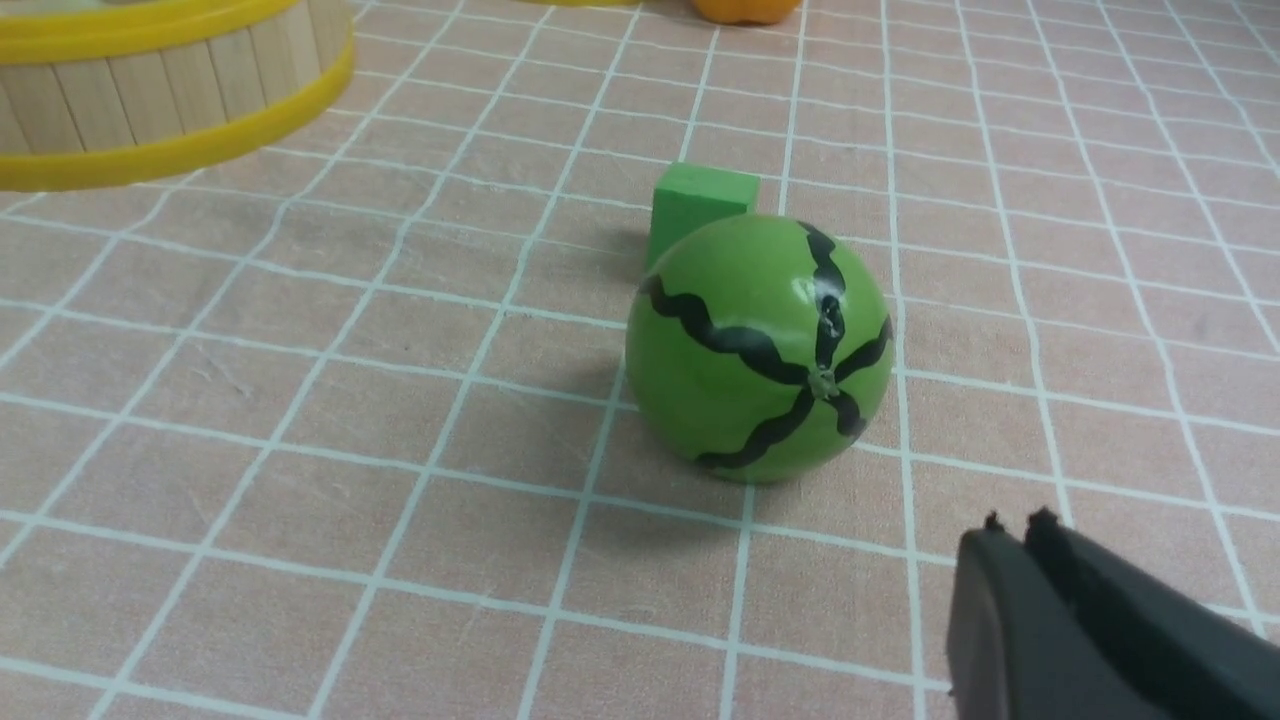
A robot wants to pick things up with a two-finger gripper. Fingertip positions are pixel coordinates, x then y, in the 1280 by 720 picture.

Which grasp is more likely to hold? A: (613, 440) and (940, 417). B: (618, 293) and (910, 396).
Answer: B

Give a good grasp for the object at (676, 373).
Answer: [[604, 336], [908, 361]]

